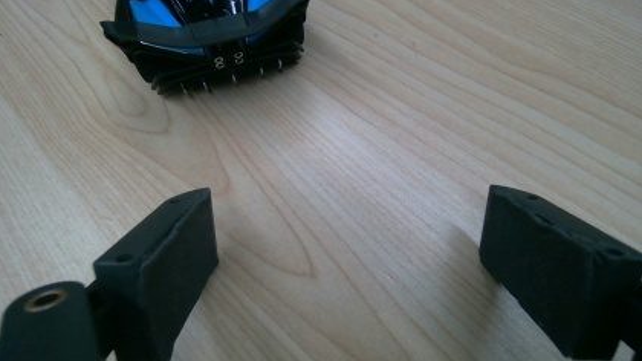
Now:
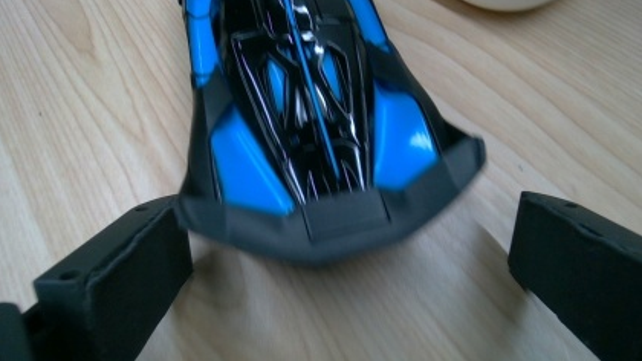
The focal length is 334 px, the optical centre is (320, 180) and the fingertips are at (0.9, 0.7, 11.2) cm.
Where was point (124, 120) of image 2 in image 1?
[72, 33]
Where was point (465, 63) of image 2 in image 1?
out of view
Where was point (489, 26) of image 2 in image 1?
out of view
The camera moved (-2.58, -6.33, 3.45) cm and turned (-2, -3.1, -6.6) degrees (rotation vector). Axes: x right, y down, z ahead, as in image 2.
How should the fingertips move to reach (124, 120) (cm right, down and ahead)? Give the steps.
In image 1: (72, 33)
Lens distortion: small
Without the rotation = (72, 33) rotated by (2, 3.1, 6.6) degrees = (114, -2)
Shift in y = -2 - 120 = -122 px
Pixels from centre = -2 - 180 = -182 px
Depth = (focal length * move down - pixels from centre * move ahead) / shift = (334 * (-6.33) - (-182) * 3.45) / (-122) = (-2114.22 - (-627.9)) / (-122) = -1486.32 / (-122) = 12.2 cm
Right of the camera = (x - centre x) * depth / focal length = (124 - 320) * 12.2 / 334 = -7.2 cm
Down from the camera = (y - centre y) * depth / focal length = (120 - 180) * 12.2 / 334 = -2.2 cm
Offset = (right, down, depth) - fingertips = (-7.2, -2.2, 12.2) - (0.9, 0.7, 11.2) = (-8.1, -2.9, 1.0) cm
Would the fingertips close on that exact spot? no
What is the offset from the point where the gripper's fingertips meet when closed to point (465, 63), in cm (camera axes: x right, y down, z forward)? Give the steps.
In image 1: out of view, so can't triangulate
Estimated depth ~ 13.2 cm
Right of the camera = (x - centre x) * depth / focal length = (465 - 320) * 13.2 / 334 = 5.7 cm
Down from the camera = (y - centre y) * depth / focal length = (63 - 180) * 13.2 / 334 = -4.6 cm
Offset = (right, down, depth) - fingertips = (5.7, -4.6, 13.2) - (0.9, 0.7, 11.2) = (4.8, -5.3, 2.0) cm
Would the fingertips close on that exact spot? no
